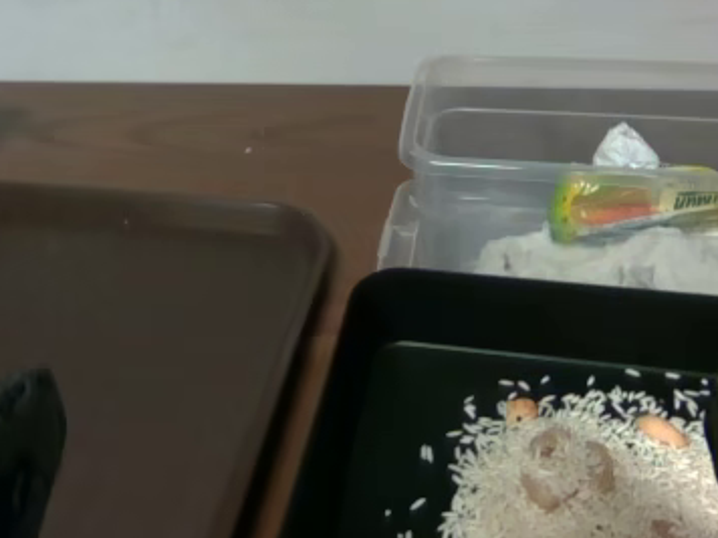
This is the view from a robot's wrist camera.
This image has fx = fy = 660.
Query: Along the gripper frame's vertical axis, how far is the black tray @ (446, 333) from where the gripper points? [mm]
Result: down by 134 millimeters
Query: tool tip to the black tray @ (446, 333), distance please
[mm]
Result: ~238 millimeters
